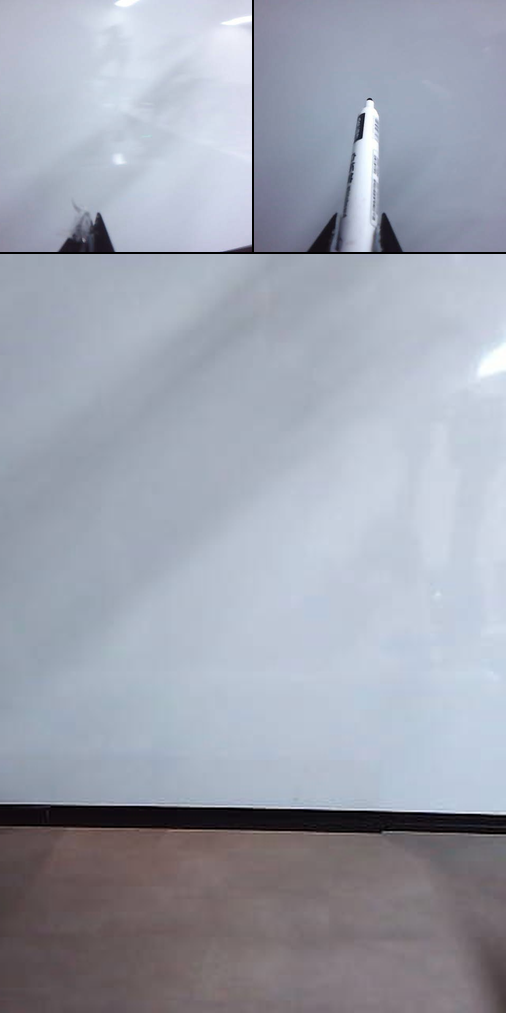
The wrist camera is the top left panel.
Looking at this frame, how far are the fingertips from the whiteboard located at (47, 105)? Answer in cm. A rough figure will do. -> 36 cm
